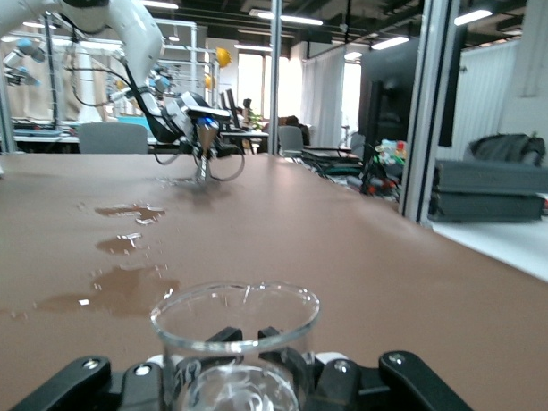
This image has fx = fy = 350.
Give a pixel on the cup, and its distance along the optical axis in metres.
x=235, y=345, 0.103 m
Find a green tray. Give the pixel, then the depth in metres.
I don't see a green tray.
